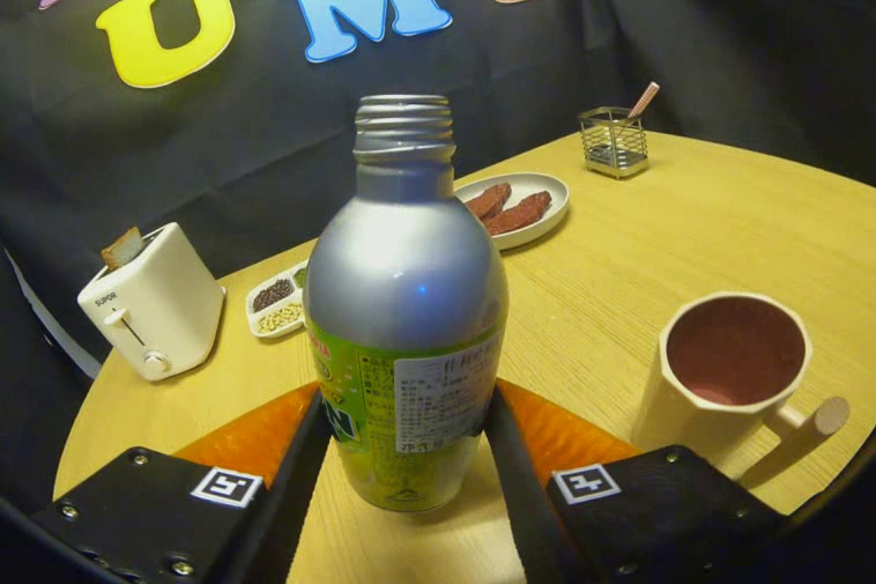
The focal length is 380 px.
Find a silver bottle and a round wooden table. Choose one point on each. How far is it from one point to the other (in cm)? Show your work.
Silver bottle: at (403, 270), depth ≈ 8.8 cm
Round wooden table: at (675, 236), depth ≈ 33.2 cm
Gap across the image ≈ 28.4 cm
Depth gap = 33.2 − 8.8 = 24.4 cm
Distance = √(gap across the image² + depth gap²) = √(28.4² + 24.4²) = 37.4 cm
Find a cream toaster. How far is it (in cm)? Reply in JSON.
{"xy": [154, 304], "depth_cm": 34.8}
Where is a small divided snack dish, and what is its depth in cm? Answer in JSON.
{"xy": [275, 302], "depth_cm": 47.5}
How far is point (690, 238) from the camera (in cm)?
31.7
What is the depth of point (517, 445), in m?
0.091
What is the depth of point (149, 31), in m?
0.492
